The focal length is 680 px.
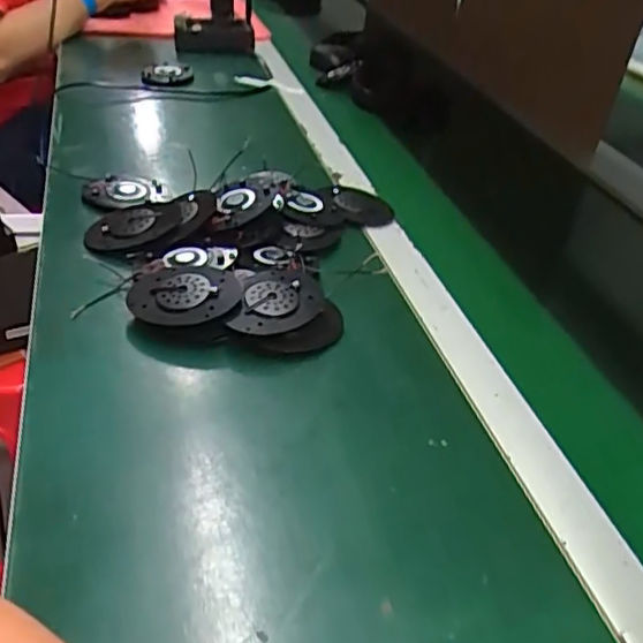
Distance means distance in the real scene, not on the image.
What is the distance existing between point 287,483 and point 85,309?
8.59 inches

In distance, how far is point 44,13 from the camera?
37.71 inches

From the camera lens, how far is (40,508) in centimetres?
38.3

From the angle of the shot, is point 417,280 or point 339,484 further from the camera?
point 417,280

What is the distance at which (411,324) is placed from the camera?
55.0cm

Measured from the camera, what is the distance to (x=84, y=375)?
0.47 m

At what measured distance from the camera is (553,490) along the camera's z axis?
1.396 feet

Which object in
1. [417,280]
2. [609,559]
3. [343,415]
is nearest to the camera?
[609,559]

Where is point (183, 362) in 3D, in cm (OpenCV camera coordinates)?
(-10.0, 3.0, 49.3)

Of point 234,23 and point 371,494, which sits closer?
point 371,494

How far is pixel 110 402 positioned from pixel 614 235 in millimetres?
948

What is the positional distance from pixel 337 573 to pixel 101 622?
121mm

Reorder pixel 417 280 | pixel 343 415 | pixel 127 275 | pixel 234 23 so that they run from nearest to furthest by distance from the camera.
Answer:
pixel 343 415 → pixel 127 275 → pixel 417 280 → pixel 234 23

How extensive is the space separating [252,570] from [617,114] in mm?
1153

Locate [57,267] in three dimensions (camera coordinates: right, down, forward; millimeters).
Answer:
(-221, -45, 567)

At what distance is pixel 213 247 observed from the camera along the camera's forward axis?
22.96 inches

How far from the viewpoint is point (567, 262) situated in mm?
1202

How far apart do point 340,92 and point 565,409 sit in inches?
30.75

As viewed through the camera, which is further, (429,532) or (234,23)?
(234,23)

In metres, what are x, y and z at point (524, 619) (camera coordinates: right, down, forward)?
(0.105, 0.154, 0.351)

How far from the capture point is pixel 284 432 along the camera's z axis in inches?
17.25

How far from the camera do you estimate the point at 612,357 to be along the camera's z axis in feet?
4.15

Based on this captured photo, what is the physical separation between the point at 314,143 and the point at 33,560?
0.60m
